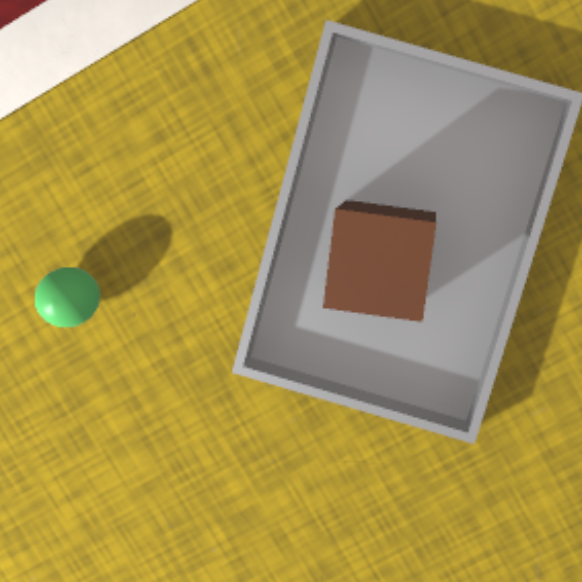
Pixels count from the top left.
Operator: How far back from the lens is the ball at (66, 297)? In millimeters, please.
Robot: Approximately 432 mm.
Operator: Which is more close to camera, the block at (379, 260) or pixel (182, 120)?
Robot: The block at (379, 260).
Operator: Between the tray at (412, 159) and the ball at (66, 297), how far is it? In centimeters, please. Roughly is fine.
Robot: Approximately 21 cm.
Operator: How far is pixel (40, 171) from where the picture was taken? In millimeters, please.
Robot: Approximately 455 mm.
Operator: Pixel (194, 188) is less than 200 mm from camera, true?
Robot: No.
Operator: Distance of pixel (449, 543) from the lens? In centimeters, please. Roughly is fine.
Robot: Approximately 46 cm.
